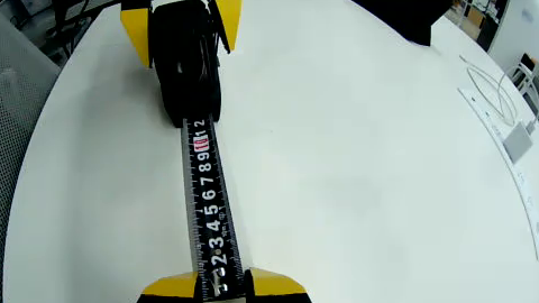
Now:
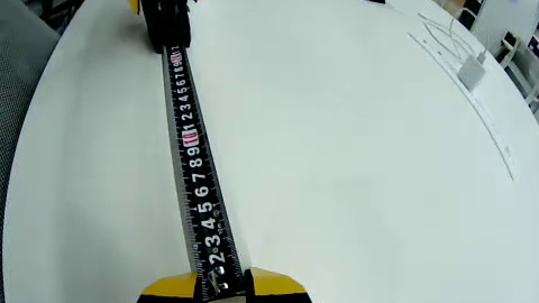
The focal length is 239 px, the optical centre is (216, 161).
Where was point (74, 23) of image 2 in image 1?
[77, 55]
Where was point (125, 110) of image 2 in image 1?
[132, 217]
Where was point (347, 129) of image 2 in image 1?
[404, 255]
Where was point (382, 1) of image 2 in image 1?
[427, 43]
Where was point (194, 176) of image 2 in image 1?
moved
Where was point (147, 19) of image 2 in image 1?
[160, 78]
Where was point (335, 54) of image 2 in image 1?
[394, 133]
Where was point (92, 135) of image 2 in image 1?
[92, 246]
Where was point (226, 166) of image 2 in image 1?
out of view
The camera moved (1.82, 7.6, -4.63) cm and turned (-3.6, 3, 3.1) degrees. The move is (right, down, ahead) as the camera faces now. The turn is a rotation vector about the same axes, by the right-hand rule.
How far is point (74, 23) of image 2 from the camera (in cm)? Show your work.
Match in image 1: (77, 55)
Lens distortion: too large to triangulate
Depth by eye ~ 32.7 cm
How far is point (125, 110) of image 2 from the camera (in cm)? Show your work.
Match in image 1: (132, 217)
Lens distortion: too large to triangulate
Depth by eye ~ 19.5 cm
